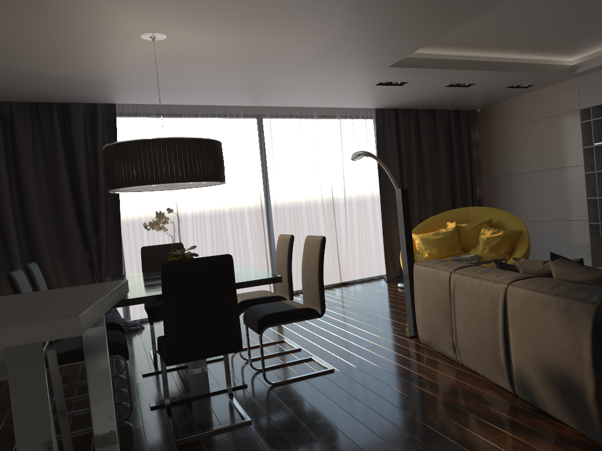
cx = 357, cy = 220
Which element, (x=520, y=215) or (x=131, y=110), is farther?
(x=520, y=215)

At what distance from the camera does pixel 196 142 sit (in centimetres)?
348

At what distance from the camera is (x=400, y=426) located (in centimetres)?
269

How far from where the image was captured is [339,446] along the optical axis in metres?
2.53

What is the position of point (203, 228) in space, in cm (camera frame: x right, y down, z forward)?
(-196, 11, 655)

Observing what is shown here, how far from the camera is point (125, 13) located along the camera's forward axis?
3.25 metres

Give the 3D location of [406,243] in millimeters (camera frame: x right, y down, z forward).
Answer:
(419, 199, 4456)

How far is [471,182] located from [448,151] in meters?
0.65

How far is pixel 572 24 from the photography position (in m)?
4.92

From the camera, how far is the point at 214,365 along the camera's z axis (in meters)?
4.10

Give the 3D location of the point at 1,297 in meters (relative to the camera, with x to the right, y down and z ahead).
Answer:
(-1.01, 0.22, 1.47)

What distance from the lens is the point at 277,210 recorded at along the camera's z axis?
7093 mm

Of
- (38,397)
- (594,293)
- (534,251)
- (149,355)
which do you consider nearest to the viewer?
(38,397)

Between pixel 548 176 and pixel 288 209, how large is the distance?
359 centimetres

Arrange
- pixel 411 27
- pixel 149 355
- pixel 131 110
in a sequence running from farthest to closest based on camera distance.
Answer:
pixel 131 110 > pixel 149 355 > pixel 411 27

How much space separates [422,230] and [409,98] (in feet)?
5.80

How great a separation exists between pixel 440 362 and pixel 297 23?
262 cm

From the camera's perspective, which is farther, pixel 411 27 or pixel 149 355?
pixel 149 355

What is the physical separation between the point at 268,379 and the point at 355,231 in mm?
4229

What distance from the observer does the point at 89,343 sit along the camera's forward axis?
5.21 feet

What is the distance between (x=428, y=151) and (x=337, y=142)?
1.42 meters

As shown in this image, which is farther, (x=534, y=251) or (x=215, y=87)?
(x=534, y=251)

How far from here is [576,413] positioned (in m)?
2.35
